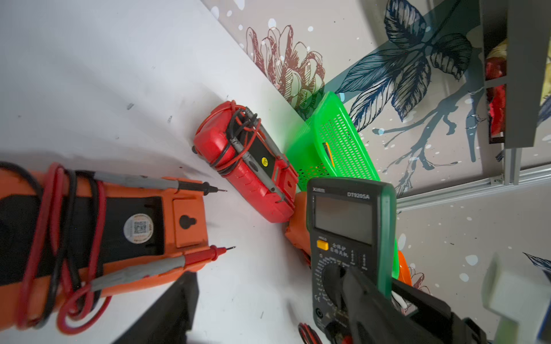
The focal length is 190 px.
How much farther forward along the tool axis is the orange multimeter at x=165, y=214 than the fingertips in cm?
Approximately 6.4 centimeters.

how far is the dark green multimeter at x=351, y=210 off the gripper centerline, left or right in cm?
From here, 7.4 centimeters right.

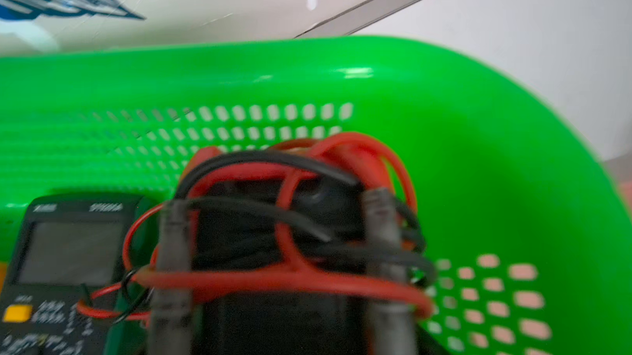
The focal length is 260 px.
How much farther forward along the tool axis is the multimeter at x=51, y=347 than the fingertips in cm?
Approximately 2.4 centimeters.

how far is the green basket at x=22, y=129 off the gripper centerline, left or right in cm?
From here, 12.6 centimeters left.

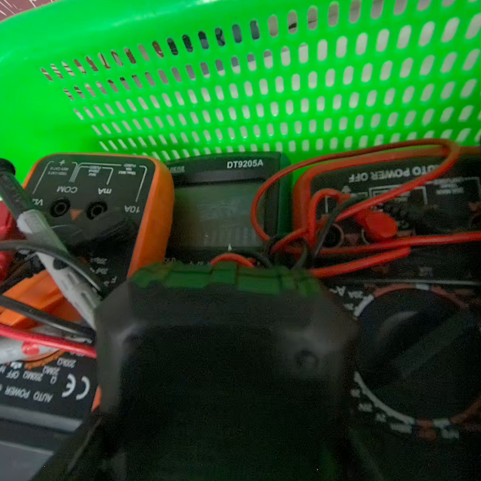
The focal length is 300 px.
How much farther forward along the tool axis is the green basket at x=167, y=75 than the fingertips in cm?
Approximately 9.9 centimeters.

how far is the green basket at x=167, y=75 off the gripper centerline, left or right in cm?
From here, 2.5 centimeters left.

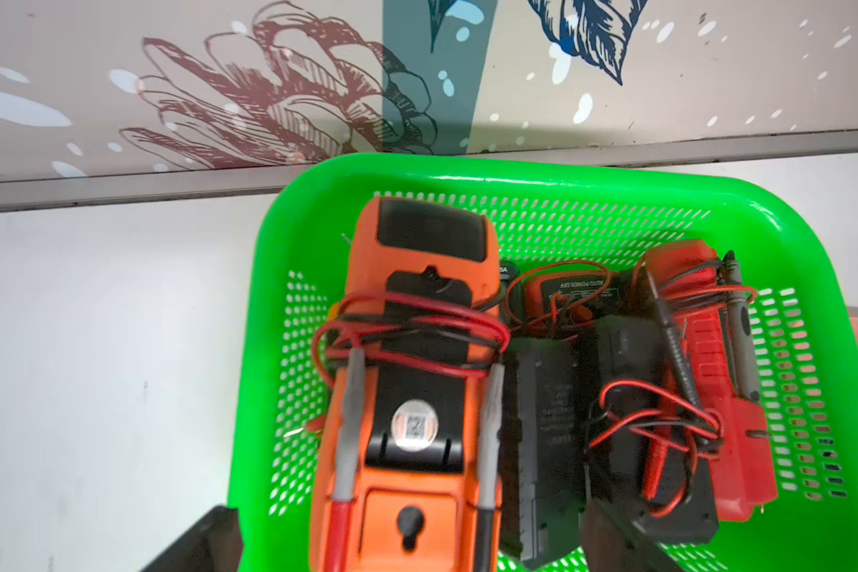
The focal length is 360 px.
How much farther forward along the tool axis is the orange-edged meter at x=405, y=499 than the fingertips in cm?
Approximately 3.9 centimeters.

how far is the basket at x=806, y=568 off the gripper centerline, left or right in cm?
From here, 24.4 centimeters right.

